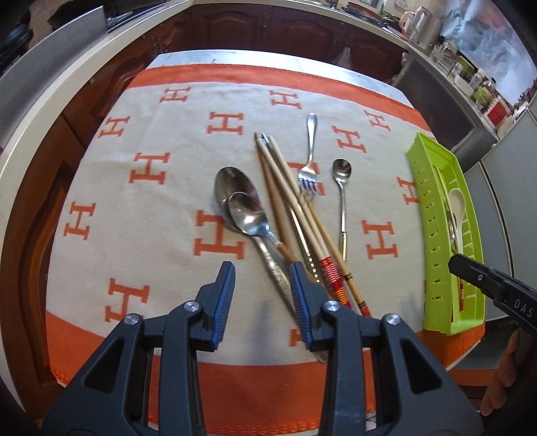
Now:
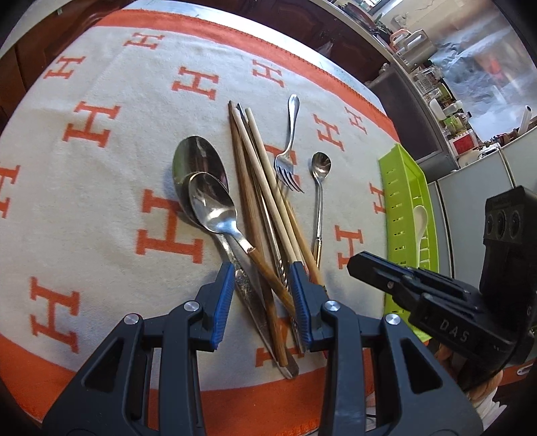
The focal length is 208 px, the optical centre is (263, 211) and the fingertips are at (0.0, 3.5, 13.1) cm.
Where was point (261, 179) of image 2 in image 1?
[287, 190]
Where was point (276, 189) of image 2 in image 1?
[300, 197]
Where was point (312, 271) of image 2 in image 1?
[339, 264]
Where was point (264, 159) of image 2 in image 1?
[288, 174]
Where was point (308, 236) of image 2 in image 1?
[335, 232]
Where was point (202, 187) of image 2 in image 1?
[238, 203]
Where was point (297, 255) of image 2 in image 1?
[324, 250]
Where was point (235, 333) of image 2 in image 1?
[270, 316]
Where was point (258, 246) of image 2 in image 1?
[287, 244]
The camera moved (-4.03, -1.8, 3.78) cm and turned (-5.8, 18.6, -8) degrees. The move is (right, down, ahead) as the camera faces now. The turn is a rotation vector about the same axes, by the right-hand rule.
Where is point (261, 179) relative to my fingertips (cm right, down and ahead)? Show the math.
Same point in image 1: (287, 190)
Lens distortion: small
With the camera's turn undone = (287, 190) rotated by (5.8, -18.6, 8) degrees = (223, 167)
Shift in x = 223 − 261 = -38 px
Pixels from centre = 223 − 263 = -40 px
Depth = (focal length × move right − pixels from centre × move ahead) ÷ shift = (208 × (-4.03) − (-40) × 3.78) ÷ (-38) = (-838.24 − (-151.2)) ÷ (-38) = -687.04 ÷ (-38) = 18.1 cm
Right of the camera = (x − centre x) × depth ÷ focal length = (261 − 263) × 18.1 ÷ 208 = -0.2 cm
Down from the camera = (y − centre y) × depth ÷ focal length = (179 − 211) × 18.1 ÷ 208 = -2.8 cm
Offset = (right, down, depth) − fingertips = (-0.2, -2.8, 18.1) − (0.0, 3.5, 13.1) = (-0.2, -6.3, 5.0) cm
Would closing now pinch that exact spot? no
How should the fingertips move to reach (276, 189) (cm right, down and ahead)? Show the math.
Same point in image 1: (300, 197)
Lens distortion: small
With the camera's turn undone = (300, 197) rotated by (5.8, -18.6, 8) degrees = (235, 176)
Shift in x = 235 − 276 = -41 px
Pixels from centre = 235 − 263 = -28 px
Depth = (focal length × move right − pixels from centre × move ahead) ÷ shift = (208 × (-4.03) − (-28) × 3.78) ÷ (-41) = (-838.24 − (-105.84)) ÷ (-41) = -732.4 ÷ (-41) = 17.9 cm
Right of the camera = (x − centre x) × depth ÷ focal length = (276 − 263) × 17.9 ÷ 208 = 1.1 cm
Down from the camera = (y − centre y) × depth ÷ focal length = (189 − 211) × 17.9 ÷ 208 = -1.9 cm
Offset = (right, down, depth) − fingertips = (1.1, -1.9, 17.9) − (0.0, 3.5, 13.1) = (1.1, -5.4, 4.8) cm
Would closing now pinch that exact spot? no
